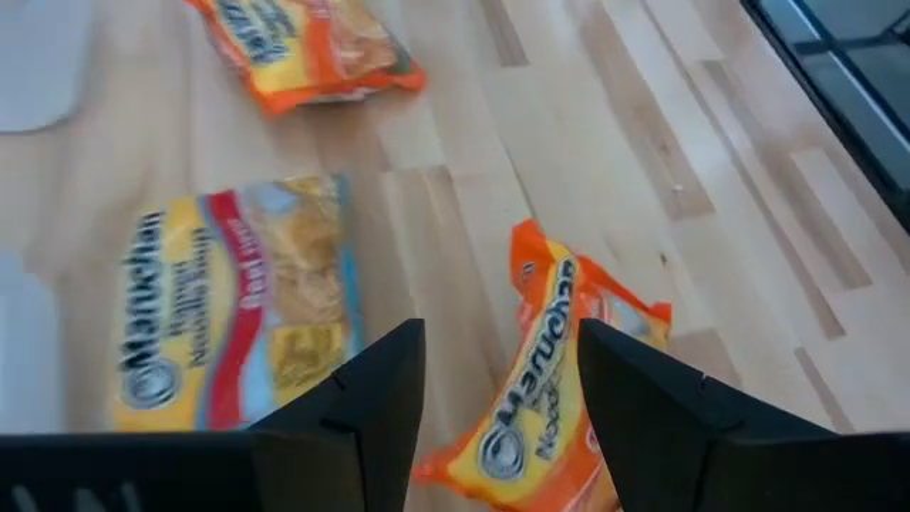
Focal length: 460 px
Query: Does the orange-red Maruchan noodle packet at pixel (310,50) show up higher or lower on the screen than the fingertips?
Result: The orange-red Maruchan noodle packet at pixel (310,50) is higher in the 2D image.
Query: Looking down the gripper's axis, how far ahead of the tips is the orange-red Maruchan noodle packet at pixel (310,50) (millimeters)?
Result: Something like 218 millimeters.
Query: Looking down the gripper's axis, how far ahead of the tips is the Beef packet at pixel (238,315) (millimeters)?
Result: Something like 95 millimeters.
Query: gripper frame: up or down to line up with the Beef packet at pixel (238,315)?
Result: In the gripper's frame, the vertical direction toward the Beef packet at pixel (238,315) is down.
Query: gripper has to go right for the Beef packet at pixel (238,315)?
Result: No
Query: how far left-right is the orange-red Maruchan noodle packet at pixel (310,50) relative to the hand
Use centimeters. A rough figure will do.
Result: For the orange-red Maruchan noodle packet at pixel (310,50): 10 centimeters left.
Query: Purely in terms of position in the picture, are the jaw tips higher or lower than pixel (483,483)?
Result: In the picture, the jaw tips appear higher than pixel (483,483).
